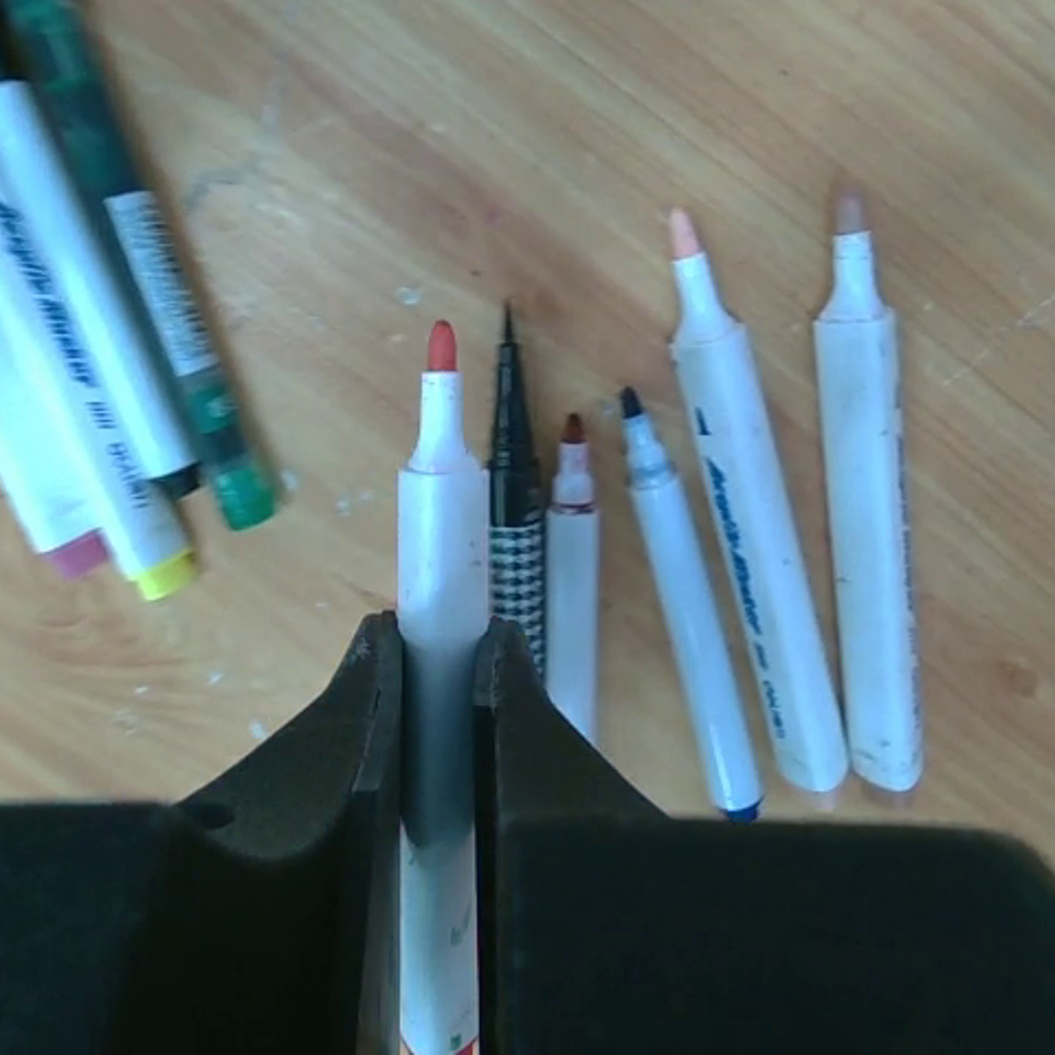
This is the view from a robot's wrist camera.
Operator: How wide does the white marker seen at 858,341 measure in cm?
Robot: 1.1
Operator: I'm curious how long the white marker seen at 858,341 is. [cm]
Robot: 10.5
Operator: Compute the norm of the vector from the white marker seen at 858,341 to the thin green pen seen at 236,478. [cm]
Robot: 10.7
Operator: What's the range from the camera to the thin green pen seen at 236,478 in cm?
Robot: 16.8
